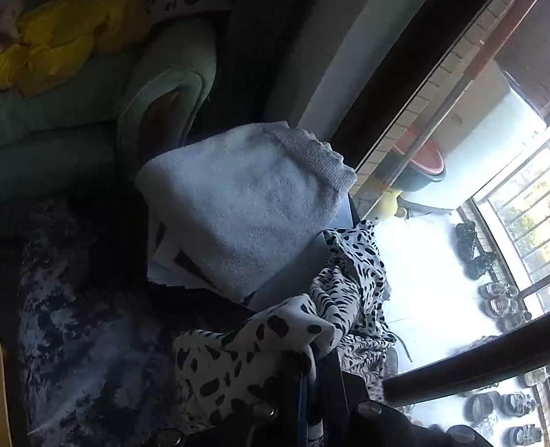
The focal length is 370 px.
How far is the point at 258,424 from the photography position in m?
0.066

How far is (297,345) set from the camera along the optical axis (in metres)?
0.105

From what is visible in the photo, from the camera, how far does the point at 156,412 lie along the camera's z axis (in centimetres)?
41.6

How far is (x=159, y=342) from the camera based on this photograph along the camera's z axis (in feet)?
1.558

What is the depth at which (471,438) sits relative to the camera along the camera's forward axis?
0.052 metres

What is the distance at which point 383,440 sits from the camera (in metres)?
0.055

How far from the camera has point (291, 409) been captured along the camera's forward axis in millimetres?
72

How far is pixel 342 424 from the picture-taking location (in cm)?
6.8

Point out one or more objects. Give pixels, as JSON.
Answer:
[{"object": "dark wooden rail", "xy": [543, 328]}, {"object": "yellow garment", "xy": [61, 43]}, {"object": "green sofa", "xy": [76, 132]}, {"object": "folded pale blue towel", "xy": [248, 205]}]
